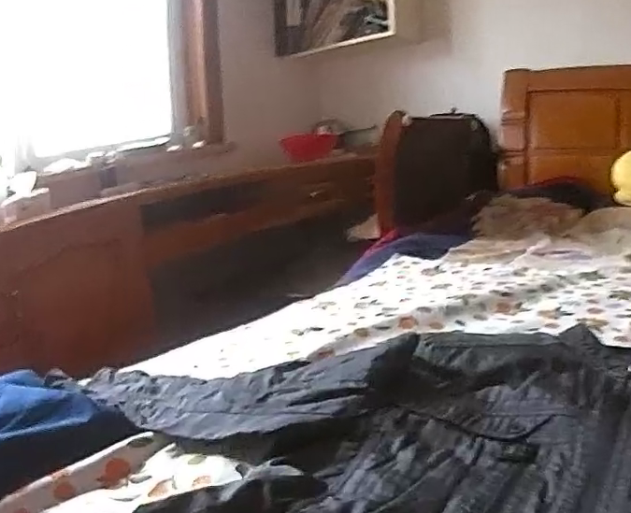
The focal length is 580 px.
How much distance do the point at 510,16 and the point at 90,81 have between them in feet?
4.943

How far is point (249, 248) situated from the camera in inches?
66.78

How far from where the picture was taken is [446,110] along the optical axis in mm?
2200

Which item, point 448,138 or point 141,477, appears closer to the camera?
point 141,477

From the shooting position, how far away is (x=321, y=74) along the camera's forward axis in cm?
253.1

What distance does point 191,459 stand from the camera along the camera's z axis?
502mm

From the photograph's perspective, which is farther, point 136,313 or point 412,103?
point 412,103

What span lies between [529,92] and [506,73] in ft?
0.418

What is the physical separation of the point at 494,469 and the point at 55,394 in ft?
1.544

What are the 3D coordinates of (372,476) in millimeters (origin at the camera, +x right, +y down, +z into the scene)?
(40, 163, 406)

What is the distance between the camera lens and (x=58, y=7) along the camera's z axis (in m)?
1.709

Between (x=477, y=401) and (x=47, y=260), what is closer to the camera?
(x=477, y=401)

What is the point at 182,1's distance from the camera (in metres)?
2.055

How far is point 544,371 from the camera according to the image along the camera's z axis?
538mm

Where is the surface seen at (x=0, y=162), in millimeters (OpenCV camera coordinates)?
(-855, -295, 1369)

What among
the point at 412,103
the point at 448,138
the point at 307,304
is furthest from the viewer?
the point at 412,103

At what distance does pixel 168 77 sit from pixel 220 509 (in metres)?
2.009

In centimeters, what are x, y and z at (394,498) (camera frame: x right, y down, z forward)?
(5.1, 16.8, 37.3)

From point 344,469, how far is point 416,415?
10.4 centimetres

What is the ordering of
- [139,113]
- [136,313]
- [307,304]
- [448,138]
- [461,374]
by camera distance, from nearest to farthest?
[461,374]
[307,304]
[136,313]
[448,138]
[139,113]

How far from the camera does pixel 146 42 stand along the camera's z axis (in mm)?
1999

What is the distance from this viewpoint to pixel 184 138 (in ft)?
6.836

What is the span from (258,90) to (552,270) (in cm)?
156.6
